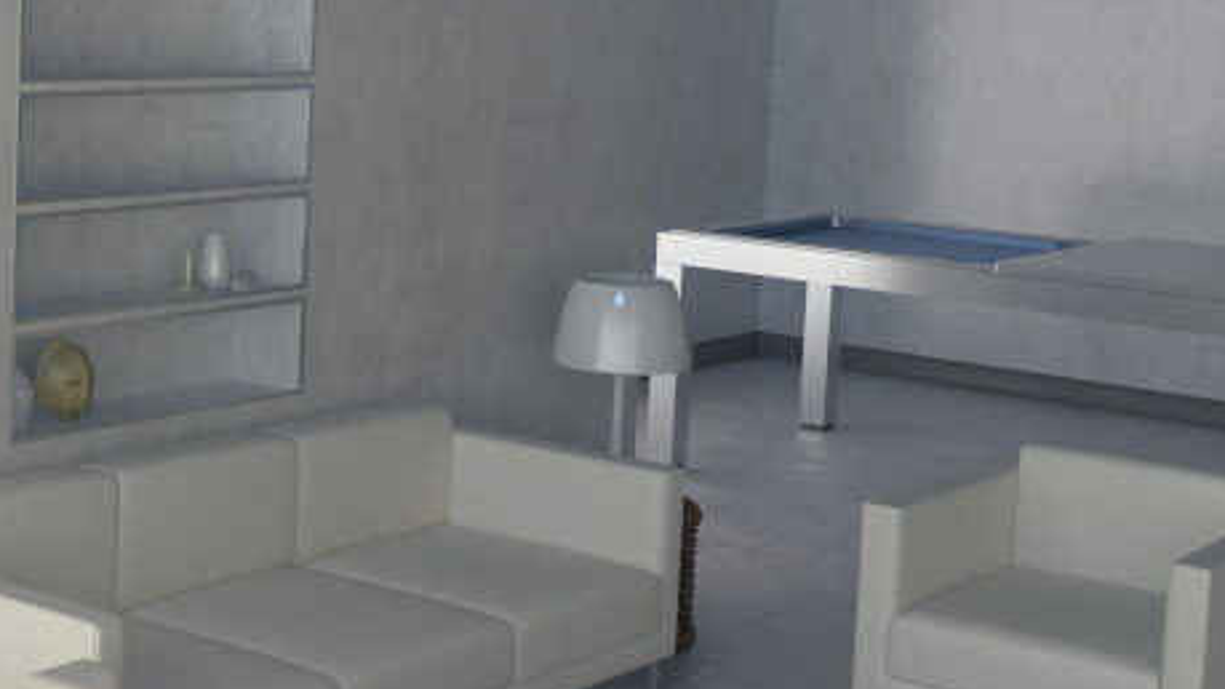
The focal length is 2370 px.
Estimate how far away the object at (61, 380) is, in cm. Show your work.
Edges: (64, 338), (64, 421)
Actual size ≈ 18.2 cm
Apparent size = 421 − 338 = 83 px
Depth = focal length × actual size / apparent size = 2370 × 18.2 / 83 = 519.7 cm
